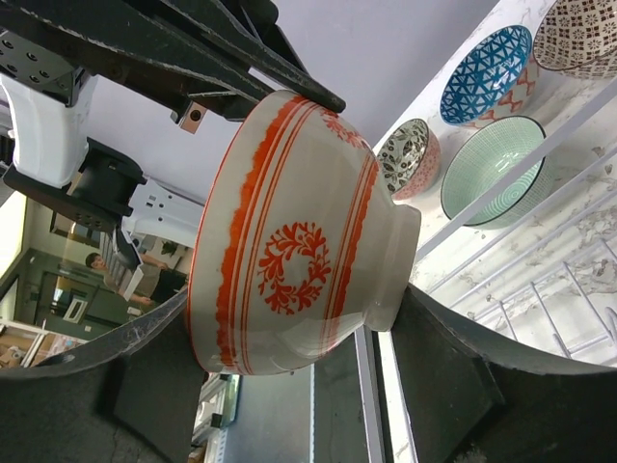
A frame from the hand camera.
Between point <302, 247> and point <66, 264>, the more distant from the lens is point <66, 264>.
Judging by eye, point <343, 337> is 5.3 in from the camera.
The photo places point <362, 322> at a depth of 5.3 in.
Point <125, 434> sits 2.8 in from the camera.
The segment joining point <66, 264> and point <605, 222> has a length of 202.4 in.
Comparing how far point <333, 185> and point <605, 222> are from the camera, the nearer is point <333, 185>.
